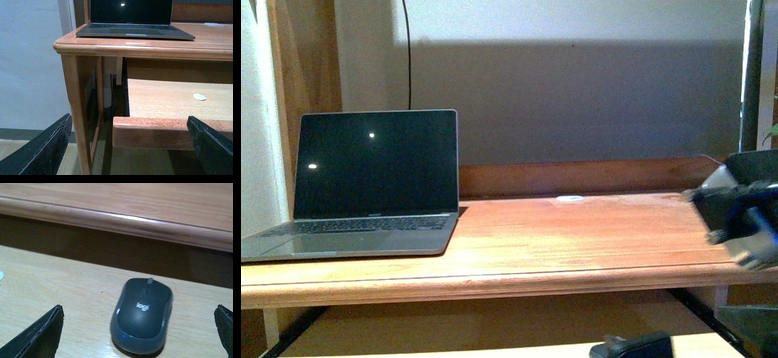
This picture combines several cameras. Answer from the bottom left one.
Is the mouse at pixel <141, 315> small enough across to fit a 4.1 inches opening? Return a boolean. True
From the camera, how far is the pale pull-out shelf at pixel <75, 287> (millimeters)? Roughly 242 millimeters.
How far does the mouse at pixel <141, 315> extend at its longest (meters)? Roughly 0.084 meters.
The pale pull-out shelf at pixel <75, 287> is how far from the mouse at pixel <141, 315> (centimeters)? Roughly 10.3 centimeters.
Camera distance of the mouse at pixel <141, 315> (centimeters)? Roughly 18.0 centimeters.
